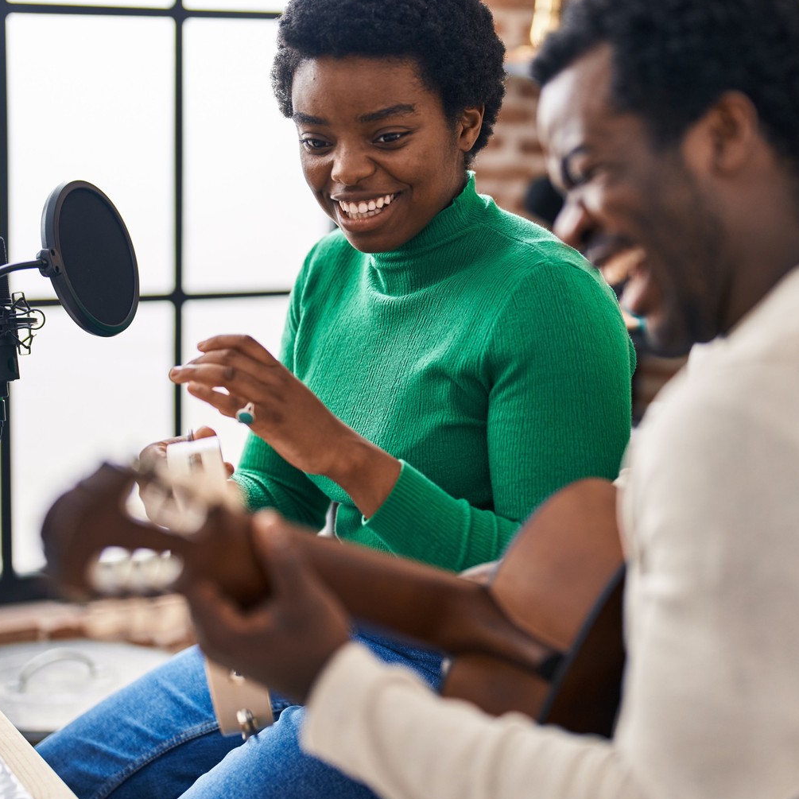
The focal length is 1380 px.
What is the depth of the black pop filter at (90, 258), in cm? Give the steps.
Edges: (82, 180), (98, 335)
Physical size ≈ 16.1 cm
Size in the image = sqrt((98 - 82)^2 + (335 - 180)^2) = 156 px
Distance = focal length * physical size / size in the image = 1380 * 16.1 / 156 = 142.4 cm
